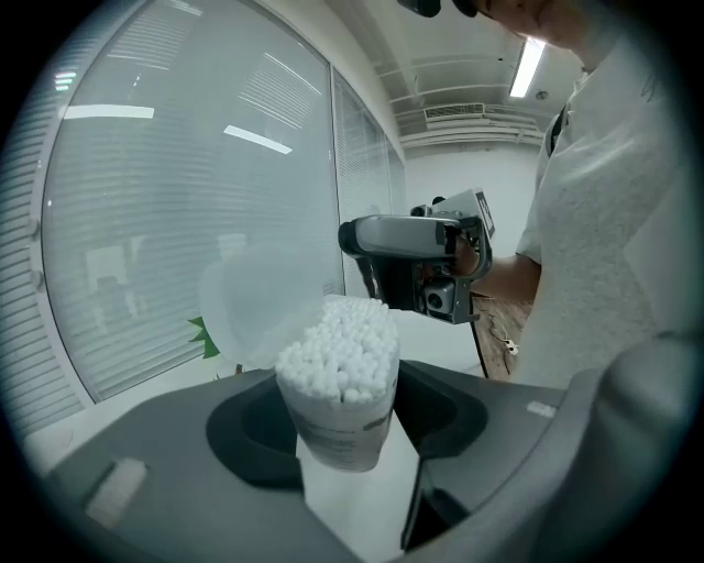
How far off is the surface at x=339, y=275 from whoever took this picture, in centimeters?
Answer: approx. 92.6 centimeters
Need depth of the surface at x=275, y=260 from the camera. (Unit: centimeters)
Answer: approx. 54.2 centimeters
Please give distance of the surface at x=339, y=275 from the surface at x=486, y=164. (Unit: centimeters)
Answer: approx. 321.5 centimeters
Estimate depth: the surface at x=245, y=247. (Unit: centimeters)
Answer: approx. 46.2 centimeters
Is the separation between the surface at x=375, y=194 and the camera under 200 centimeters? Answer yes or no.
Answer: yes
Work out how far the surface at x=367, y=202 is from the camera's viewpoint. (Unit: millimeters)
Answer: approx. 1187 millimeters
